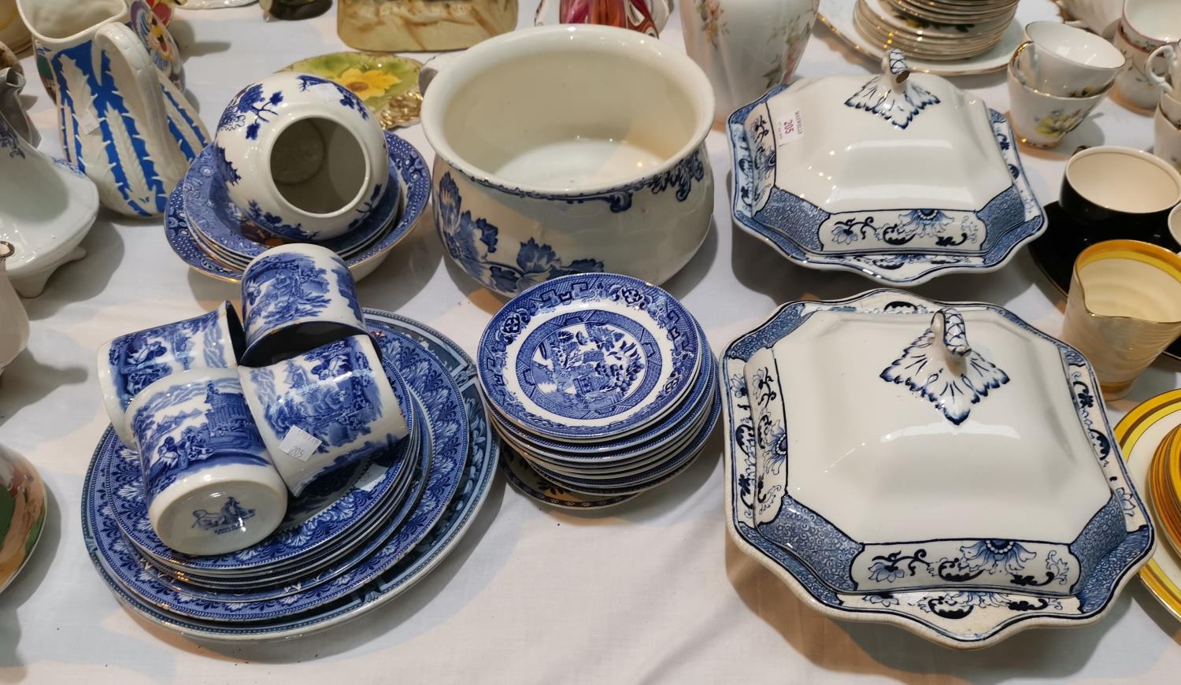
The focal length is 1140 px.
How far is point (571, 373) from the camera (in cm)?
73.4
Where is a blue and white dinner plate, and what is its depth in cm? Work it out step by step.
Pixel: (401, 540)
Opposite edges: (179, 632), (490, 434)
Size in pixels = sqrt((490 - 179)^2 + (632 - 434)^2) = 369 px
Actual size ≈ 21.7 cm
Depth = focal length * actual size / size in pixels = 1140 * 21.7 / 369 = 67.0 cm
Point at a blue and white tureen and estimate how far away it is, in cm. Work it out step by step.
Pixel: (927, 468)
Opposite edges: (725, 383), (1147, 557)
Size in pixels = sqrt((1147 - 725)^2 + (557 - 383)^2) = 456 px
Actual size ≈ 25.3 cm
Depth = focal length * actual size / size in pixels = 1140 * 25.3 / 456 = 63.2 cm
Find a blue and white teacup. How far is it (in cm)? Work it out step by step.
Pixel: (205, 463)
Opposite edges: (172, 375), (234, 550)
Size in pixels = sqrt((234 - 172)^2 + (550 - 375)^2) = 186 px
Actual size ≈ 10.2 cm
Depth = focal length * actual size / size in pixels = 1140 * 10.2 / 186 = 62.5 cm
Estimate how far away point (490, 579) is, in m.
0.704
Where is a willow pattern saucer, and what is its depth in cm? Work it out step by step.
Pixel: (590, 357)
Opposite edges: (481, 368), (701, 345)
Size in pixels = sqrt((701 - 481)^2 + (368 - 345)^2) = 221 px
Actual size ≈ 14.2 cm
Depth = focal length * actual size / size in pixels = 1140 * 14.2 / 221 = 73.2 cm
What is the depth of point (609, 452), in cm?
66.8
